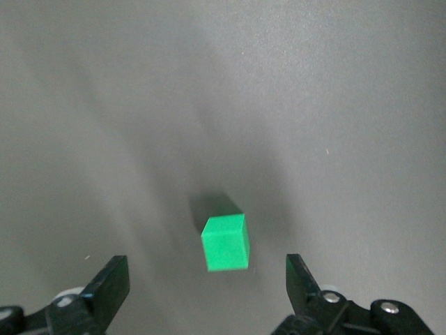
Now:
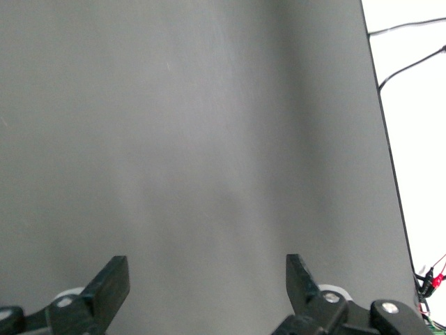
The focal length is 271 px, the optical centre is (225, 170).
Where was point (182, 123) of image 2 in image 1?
[354, 239]
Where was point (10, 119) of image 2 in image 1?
[90, 256]
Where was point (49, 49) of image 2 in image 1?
[128, 152]
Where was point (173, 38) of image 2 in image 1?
[333, 103]
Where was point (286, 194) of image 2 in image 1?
out of view
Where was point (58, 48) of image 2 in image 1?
[142, 147]
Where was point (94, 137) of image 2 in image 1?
[213, 271]
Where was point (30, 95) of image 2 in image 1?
[111, 220]
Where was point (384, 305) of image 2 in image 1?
on the gripper
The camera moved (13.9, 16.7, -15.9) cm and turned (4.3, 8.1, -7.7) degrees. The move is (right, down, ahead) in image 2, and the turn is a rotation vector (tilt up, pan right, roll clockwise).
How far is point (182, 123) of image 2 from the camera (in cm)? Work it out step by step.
Same point in image 1: (354, 239)
Lens distortion: small
Corrected for the turn = (354, 239) rotated by (-4.3, -8.1, 7.7) degrees = (301, 271)
Shift in y = 271 − 123 = 148 px
Pixels from centre = 271 − 170 = 101 px
Depth = (focal length × move down − pixels from centre × move ahead) ÷ shift = (271 × 16.7 − 101 × (-15.9)) ÷ 148 = (4525.7 − (-1605.9)) ÷ 148 = 6131.6 ÷ 148 = 41.4 cm
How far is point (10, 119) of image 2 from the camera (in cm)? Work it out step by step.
Same point in image 1: (90, 256)
Lens distortion: small
Corrected for the turn = (90, 256) rotated by (-4.3, -8.1, 7.7) degrees = (20, 264)
Shift in y = 264 − 119 = 145 px
Pixels from centre = 264 − 170 = 94 px
Depth = (focal length × move down − pixels from centre × move ahead) ÷ shift = (271 × 16.7 − 94 × (-15.9)) ÷ 145 = (4525.7 − (-1494.6)) ÷ 145 = 6020.3 ÷ 145 = 41.5 cm
